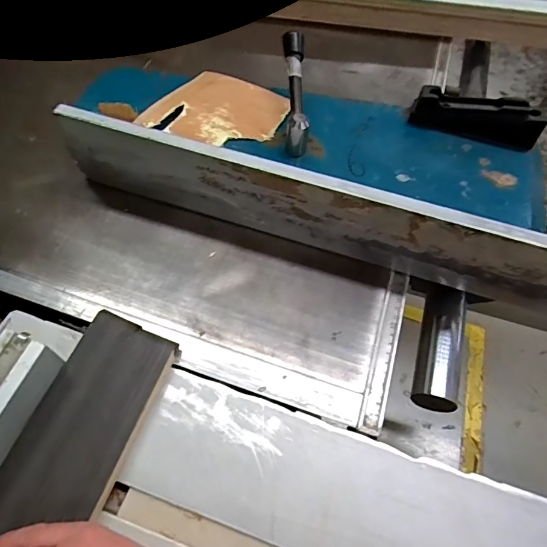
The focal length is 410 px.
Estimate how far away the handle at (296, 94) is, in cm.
44.0
